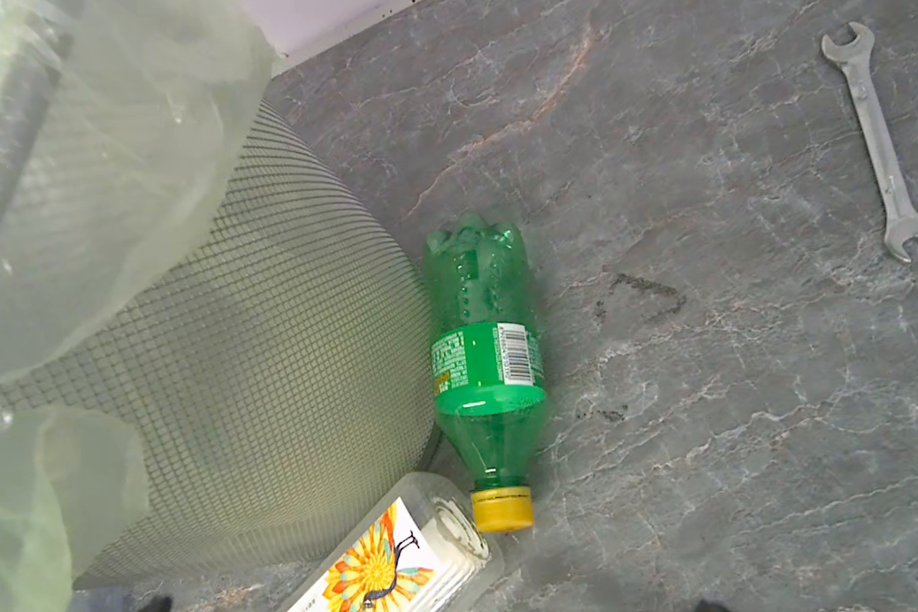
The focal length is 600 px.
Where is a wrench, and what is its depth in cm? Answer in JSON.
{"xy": [906, 227], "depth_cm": 29.2}
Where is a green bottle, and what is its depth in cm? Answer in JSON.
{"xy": [487, 360], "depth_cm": 30.8}
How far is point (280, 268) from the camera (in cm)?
23.6
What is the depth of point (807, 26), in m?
0.35
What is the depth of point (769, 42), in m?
0.36
